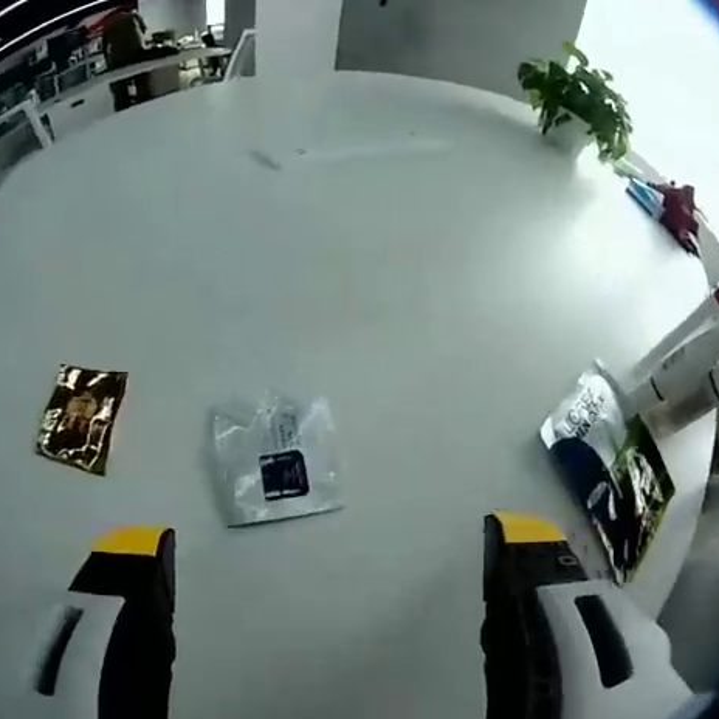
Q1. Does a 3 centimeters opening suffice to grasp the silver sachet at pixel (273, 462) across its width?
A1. No

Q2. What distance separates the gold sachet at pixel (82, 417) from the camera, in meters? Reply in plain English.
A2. The estimated depth of the gold sachet at pixel (82, 417) from the camera is 0.160 meters.

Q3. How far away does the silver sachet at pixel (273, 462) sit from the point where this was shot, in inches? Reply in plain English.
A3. The z-distance from the camera to the silver sachet at pixel (273, 462) is 6.3 inches.

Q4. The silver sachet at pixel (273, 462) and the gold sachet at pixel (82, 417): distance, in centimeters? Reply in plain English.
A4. The distance separating the silver sachet at pixel (273, 462) and the gold sachet at pixel (82, 417) is roughly 12.3 centimeters.

